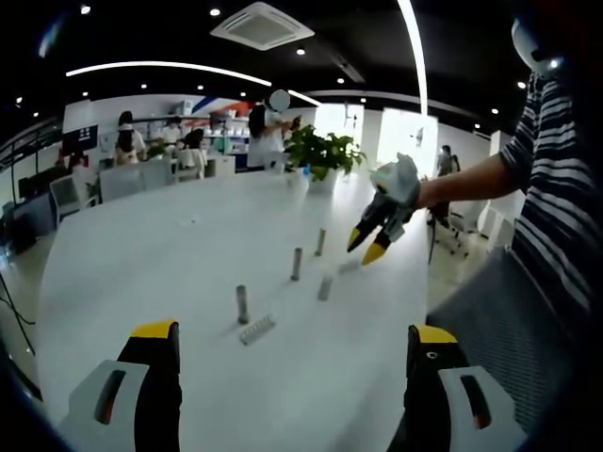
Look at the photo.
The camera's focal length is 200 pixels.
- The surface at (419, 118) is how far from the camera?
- The camera is 360.6 cm from the surface at (419, 118).
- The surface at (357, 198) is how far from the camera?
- The camera is 95.3 cm from the surface at (357, 198).
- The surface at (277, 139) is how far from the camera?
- The camera is 155.5 cm from the surface at (277, 139).
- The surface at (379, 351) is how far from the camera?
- The camera is 20.5 cm from the surface at (379, 351).
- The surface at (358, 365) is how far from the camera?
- The camera is 18.7 cm from the surface at (358, 365).
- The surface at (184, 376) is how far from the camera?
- The camera is 14.6 cm from the surface at (184, 376).
